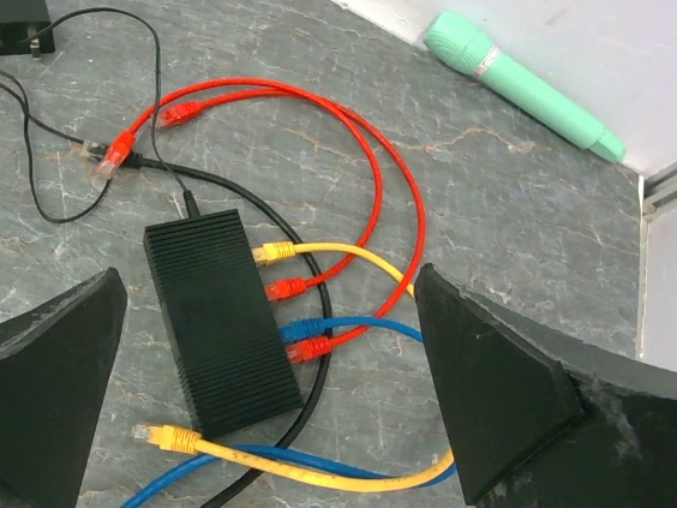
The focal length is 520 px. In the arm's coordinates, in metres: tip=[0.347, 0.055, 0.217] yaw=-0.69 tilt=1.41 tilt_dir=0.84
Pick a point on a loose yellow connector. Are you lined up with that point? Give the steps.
Loose yellow connector: at (165, 436)
Where the gripper would land, going straight down: (187, 399)
Offset right in the picture ≈ -0.011 m
Offset up in the picture ≈ -0.021 m
Picture right, in the arm's axes = (cos(yaw), sin(yaw)) = (cos(-0.69), sin(-0.69)) = (0.771, -0.637)
Picture up, in the arm's axes = (-sin(yaw), cos(yaw)) = (0.637, 0.771)
Move = offset right * picture right + offset up * picture up = -0.011 * (0.771, -0.637) + (-0.021) * (0.637, 0.771) = (-0.022, -0.009) m
New position = tip + move = (0.347, 0.055) + (-0.022, -0.009) = (0.325, 0.046) m
Length of the move = sqrt((-0.022)^2 + (-0.009)^2) = 0.024 m
Lined up (within 0.02 m)? 0.024 >= 0.02, so no
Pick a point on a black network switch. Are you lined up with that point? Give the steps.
Black network switch: at (222, 322)
Where the gripper would land, going straight down: (187, 399)
Offset right in the picture ≈ 0.017 m
Offset up in the picture ≈ 0.047 m
Picture right, in the arm's axes = (cos(yaw), sin(yaw)) = (cos(-0.69), sin(-0.69)) = (0.771, -0.637)
Picture up, in the arm's axes = (-sin(yaw), cos(yaw)) = (0.637, 0.771)
Move = offset right * picture right + offset up * picture up = 0.017 * (0.771, -0.637) + 0.047 * (0.637, 0.771) = (0.043, 0.025) m
New position = tip + move = (0.347, 0.055) + (0.043, 0.025) = (0.390, 0.080) m
Length of the move = sqrt(0.043^2 + 0.025^2) = 0.050 m
Lined up (within 0.02 m)? 0.050 >= 0.02, so no
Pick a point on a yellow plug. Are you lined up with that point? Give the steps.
Yellow plug: at (275, 252)
Where the gripper would land, going straight down: (187, 399)
Offset right in the picture ≈ 0.054 m
Offset up in the picture ≈ 0.103 m
Picture right, in the arm's axes = (cos(yaw), sin(yaw)) = (cos(-0.69), sin(-0.69)) = (0.771, -0.637)
Picture up, in the arm's axes = (-sin(yaw), cos(yaw)) = (0.637, 0.771)
Move = offset right * picture right + offset up * picture up = 0.054 * (0.771, -0.637) + 0.103 * (0.637, 0.771) = (0.107, 0.045) m
New position = tip + move = (0.347, 0.055) + (0.107, 0.045) = (0.454, 0.100) m
Length of the move = sqrt(0.107^2 + 0.045^2) = 0.116 m
Lined up (within 0.02 m)? 0.116 >= 0.02, so no
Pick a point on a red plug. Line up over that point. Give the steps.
Red plug: at (285, 288)
Where the gripper would land, going straight down: (187, 399)
Offset right in the picture ≈ 0.061 m
Offset up in the picture ≈ 0.076 m
Picture right, in the arm's axes = (cos(yaw), sin(yaw)) = (cos(-0.69), sin(-0.69)) = (0.771, -0.637)
Picture up, in the arm's axes = (-sin(yaw), cos(yaw)) = (0.637, 0.771)
Move = offset right * picture right + offset up * picture up = 0.061 * (0.771, -0.637) + 0.076 * (0.637, 0.771) = (0.095, 0.020) m
New position = tip + move = (0.347, 0.055) + (0.095, 0.020) = (0.442, 0.075) m
Length of the move = sqrt(0.095^2 + 0.020^2) = 0.097 m
Lined up before moving (within 0.02 m)? 0.097 >= 0.02, so no
